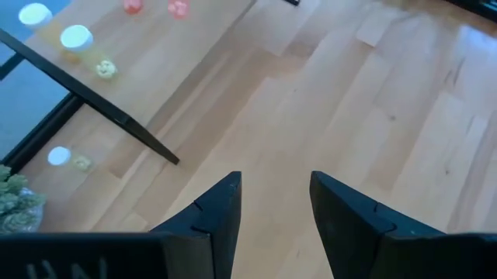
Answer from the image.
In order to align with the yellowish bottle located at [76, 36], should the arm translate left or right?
left

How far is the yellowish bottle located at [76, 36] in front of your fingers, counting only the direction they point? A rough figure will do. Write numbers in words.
sixteen centimetres

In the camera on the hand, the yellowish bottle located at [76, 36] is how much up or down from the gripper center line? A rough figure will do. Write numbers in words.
seven centimetres up

